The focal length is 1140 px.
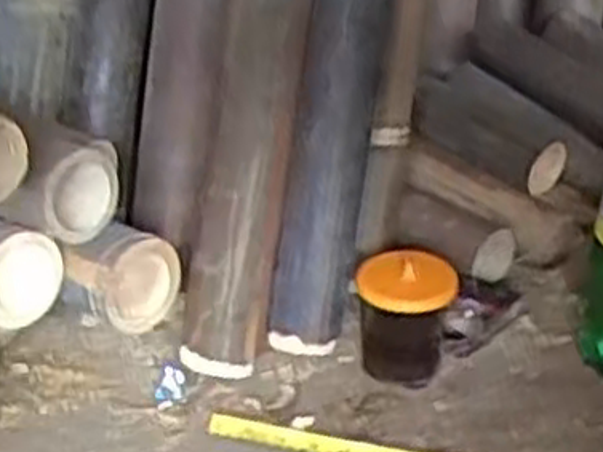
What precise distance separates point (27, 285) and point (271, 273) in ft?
0.62

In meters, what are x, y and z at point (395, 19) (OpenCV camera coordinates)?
(0.078, -0.170, 0.943)

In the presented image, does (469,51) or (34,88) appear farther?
(469,51)

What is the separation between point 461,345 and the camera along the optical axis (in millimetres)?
920

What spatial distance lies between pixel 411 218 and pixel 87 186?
0.33m

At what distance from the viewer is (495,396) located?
0.91 m

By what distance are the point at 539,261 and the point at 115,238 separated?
418 mm

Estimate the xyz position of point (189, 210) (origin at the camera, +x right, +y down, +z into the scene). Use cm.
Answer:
(-9.4, -1.3, 95.4)

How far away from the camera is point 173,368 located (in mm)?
898

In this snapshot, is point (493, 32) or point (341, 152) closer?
point (341, 152)

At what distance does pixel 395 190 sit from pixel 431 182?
0.179 feet

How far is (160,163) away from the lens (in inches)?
37.62

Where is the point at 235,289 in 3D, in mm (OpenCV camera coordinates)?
(-50, 49, 872)

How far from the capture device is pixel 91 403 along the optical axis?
89.4cm

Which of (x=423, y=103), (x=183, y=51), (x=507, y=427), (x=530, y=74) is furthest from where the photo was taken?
(x=530, y=74)

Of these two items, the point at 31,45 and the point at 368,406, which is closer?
the point at 368,406

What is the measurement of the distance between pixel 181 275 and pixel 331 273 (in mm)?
122

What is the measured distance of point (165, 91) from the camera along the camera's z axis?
0.97 metres

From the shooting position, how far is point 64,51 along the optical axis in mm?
989

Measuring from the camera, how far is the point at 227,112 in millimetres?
859

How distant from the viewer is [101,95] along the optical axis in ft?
3.12

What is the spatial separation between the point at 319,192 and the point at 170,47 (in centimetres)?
19.5

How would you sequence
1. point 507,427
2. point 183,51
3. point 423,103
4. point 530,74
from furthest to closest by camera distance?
1. point 530,74
2. point 423,103
3. point 183,51
4. point 507,427
